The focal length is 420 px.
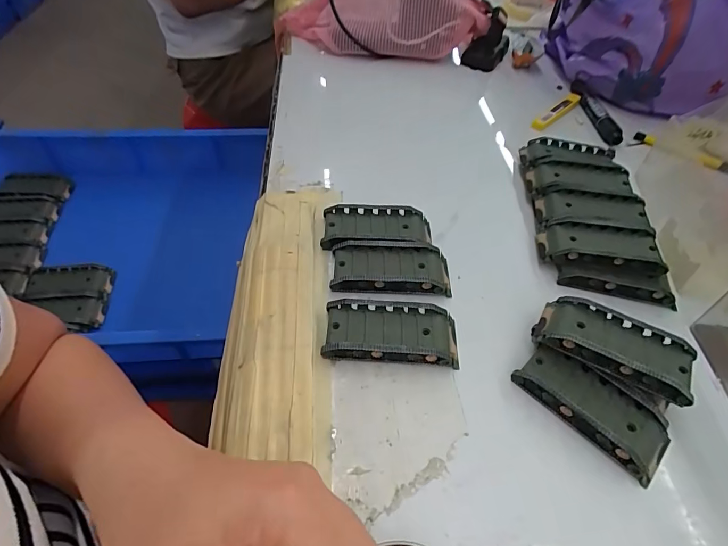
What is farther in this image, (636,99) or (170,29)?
(170,29)

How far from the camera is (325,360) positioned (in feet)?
0.97

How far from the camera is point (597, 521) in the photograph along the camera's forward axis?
243 mm

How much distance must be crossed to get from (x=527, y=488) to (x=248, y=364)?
194 mm

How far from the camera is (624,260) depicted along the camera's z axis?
34.5 cm

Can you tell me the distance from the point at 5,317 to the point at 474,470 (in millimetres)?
289

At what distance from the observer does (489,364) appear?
1.007ft

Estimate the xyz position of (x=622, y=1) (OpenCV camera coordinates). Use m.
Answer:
(0.312, -0.327, 0.502)

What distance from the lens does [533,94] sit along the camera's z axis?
66.6cm

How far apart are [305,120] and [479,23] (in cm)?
39.4

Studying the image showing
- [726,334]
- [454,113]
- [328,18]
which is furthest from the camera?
[454,113]

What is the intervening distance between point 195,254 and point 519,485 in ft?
2.25

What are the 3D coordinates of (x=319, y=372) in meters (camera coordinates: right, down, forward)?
(-0.031, 0.069, 0.290)

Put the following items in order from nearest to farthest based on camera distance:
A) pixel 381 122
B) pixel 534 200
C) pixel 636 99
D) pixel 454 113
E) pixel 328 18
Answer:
pixel 534 200 < pixel 636 99 < pixel 328 18 < pixel 454 113 < pixel 381 122

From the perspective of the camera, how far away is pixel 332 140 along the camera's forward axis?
90.8 centimetres

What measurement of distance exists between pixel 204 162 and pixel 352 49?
0.922 ft

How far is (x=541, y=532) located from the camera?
9.33 inches

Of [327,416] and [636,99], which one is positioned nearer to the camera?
[327,416]

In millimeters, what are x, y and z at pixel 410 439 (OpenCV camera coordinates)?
(30, 107, 266)

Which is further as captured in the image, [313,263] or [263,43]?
[263,43]

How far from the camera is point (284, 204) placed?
39.8 centimetres

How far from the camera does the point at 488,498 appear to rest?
0.25 m

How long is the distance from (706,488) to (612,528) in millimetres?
76
